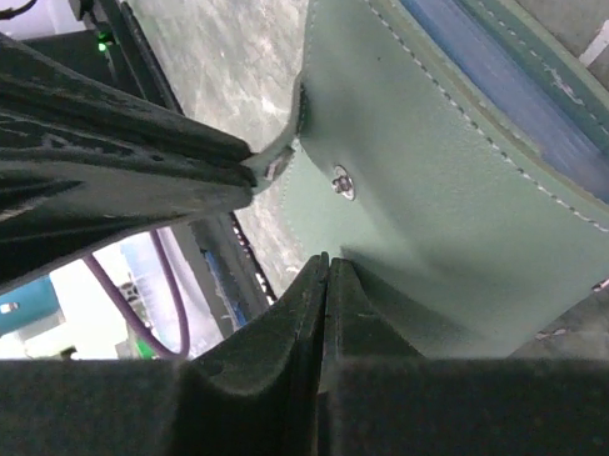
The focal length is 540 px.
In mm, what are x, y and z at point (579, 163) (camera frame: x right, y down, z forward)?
(44, -10, 82)

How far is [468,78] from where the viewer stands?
0.09 meters

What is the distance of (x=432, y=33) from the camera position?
0.09 meters

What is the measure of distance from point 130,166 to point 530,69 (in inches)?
2.95

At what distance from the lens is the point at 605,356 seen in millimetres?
106

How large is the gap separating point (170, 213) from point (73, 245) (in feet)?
0.07

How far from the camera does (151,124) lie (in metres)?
0.11

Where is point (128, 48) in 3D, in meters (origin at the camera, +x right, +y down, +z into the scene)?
(-0.110, -0.113, 0.346)

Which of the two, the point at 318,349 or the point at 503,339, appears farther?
the point at 503,339

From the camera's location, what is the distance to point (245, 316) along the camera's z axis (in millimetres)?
333

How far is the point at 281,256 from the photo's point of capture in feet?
0.82

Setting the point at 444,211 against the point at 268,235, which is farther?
the point at 268,235

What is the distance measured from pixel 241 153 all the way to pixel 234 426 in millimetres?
81

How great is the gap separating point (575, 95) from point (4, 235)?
0.391ft

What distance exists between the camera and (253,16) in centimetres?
19.5

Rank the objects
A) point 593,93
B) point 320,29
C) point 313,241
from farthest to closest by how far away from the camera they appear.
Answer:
point 313,241 > point 320,29 > point 593,93

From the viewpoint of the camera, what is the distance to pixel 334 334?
0.297ft

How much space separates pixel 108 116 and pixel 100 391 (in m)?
0.08

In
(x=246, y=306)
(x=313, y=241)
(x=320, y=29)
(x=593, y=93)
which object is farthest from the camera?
(x=246, y=306)

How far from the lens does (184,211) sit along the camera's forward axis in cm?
12.6

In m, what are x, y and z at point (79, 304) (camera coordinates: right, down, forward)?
(-0.943, 0.319, 2.390)

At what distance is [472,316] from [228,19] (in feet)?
0.53

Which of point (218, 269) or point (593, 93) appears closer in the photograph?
point (593, 93)
